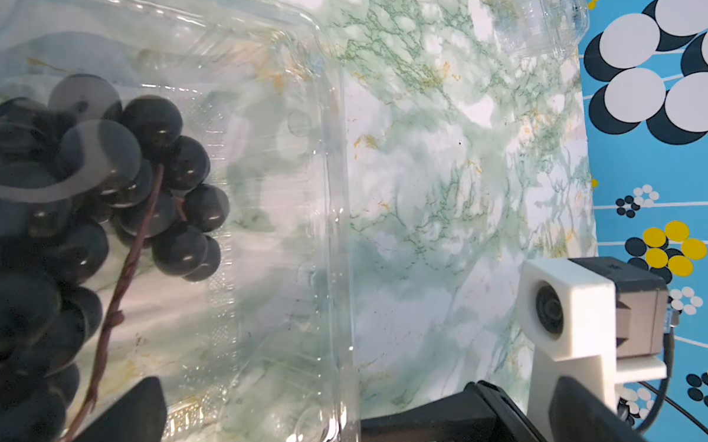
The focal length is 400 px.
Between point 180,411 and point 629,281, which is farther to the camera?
point 180,411

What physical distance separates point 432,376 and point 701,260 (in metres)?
0.530

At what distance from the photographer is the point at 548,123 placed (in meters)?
0.494

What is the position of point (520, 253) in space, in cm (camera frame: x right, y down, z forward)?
(17.3, 2.9, 41.8)

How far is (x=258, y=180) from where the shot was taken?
200 millimetres

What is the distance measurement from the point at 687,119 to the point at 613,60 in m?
0.135

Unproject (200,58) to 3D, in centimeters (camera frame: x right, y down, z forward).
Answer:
(-7.1, -7.2, 17.8)

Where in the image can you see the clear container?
[333, 208]

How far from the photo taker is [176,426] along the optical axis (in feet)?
0.573

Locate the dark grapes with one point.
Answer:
(28, 234)

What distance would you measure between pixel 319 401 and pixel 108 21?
0.658 feet

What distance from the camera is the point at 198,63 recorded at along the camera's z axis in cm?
17.7

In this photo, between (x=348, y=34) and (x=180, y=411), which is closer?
(x=180, y=411)

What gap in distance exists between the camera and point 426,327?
0.300m

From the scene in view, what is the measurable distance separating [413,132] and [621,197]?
521 mm

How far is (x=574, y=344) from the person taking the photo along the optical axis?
0.510 feet

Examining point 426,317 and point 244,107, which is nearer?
point 244,107

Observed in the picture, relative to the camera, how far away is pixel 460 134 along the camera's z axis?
1.119 feet

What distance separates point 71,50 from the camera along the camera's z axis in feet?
0.468
